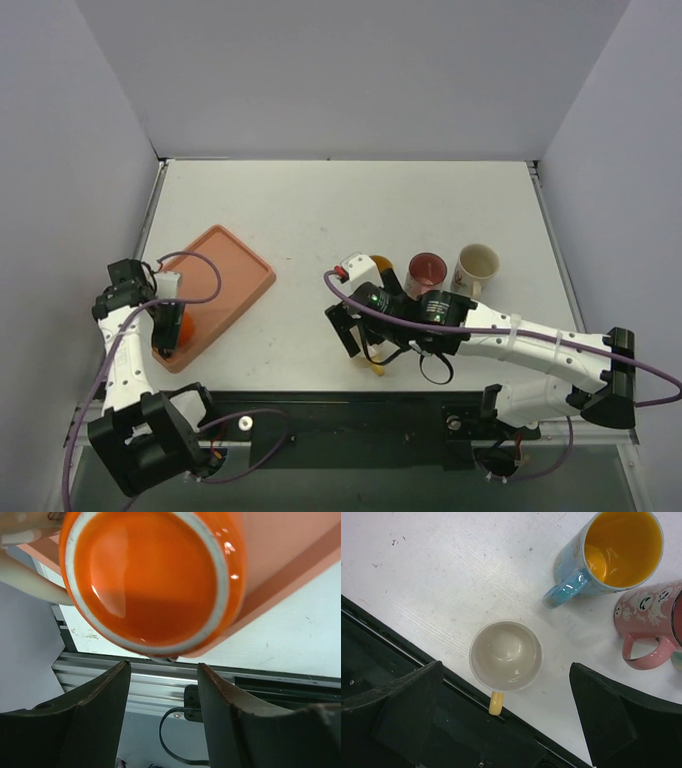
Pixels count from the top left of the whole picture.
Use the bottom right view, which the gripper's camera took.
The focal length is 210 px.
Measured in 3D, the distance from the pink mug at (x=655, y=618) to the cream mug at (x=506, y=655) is 20.0 cm.
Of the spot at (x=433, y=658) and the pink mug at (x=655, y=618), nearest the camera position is the pink mug at (x=655, y=618).
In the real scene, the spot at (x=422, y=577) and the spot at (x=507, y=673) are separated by 19.1 cm, point to point.
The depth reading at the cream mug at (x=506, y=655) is 32.7 cm.
